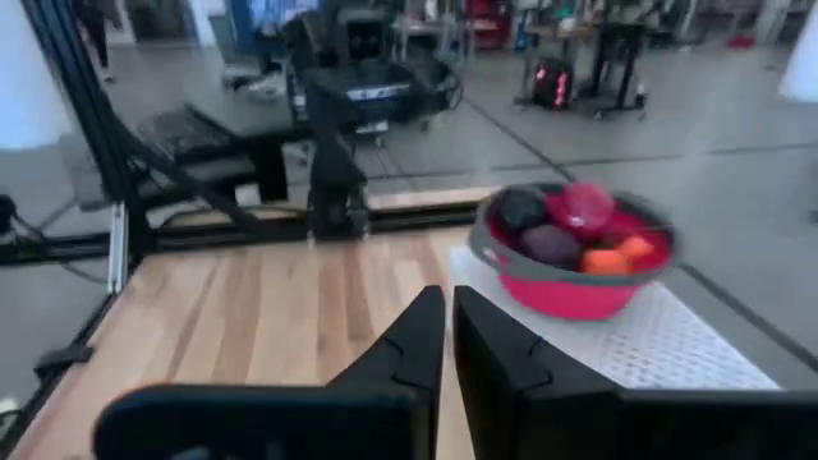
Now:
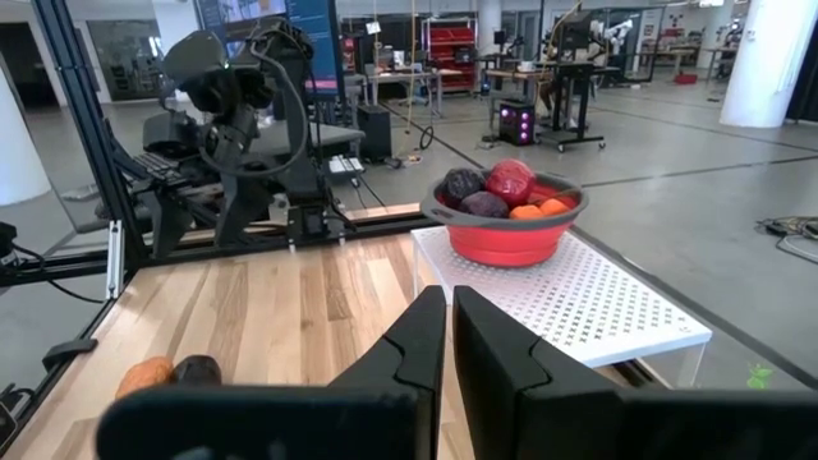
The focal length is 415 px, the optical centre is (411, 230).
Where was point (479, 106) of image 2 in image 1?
[513, 64]
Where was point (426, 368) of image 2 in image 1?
on the gripper
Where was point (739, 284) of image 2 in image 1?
[784, 281]
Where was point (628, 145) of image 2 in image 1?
[671, 116]
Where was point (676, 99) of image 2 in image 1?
[729, 65]
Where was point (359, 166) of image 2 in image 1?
[383, 129]
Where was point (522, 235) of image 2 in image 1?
[595, 291]
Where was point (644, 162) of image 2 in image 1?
[688, 137]
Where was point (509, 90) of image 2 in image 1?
[547, 48]
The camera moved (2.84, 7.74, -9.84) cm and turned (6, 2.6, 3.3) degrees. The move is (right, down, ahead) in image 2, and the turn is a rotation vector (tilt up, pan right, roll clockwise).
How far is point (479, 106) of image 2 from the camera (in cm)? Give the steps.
In image 1: (513, 64)
Lens distortion: small
Without the rotation = (513, 64) rotated by (-6, -2.6, -3.3) degrees = (482, 109)
Disparity in x = 482 - 479 = 3 px, too small to triangulate
Depth by eye ~ 630.1 cm
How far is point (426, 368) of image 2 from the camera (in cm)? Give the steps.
In image 1: it moves with the camera, so can't triangulate
Depth by eye ~ 6.3 cm
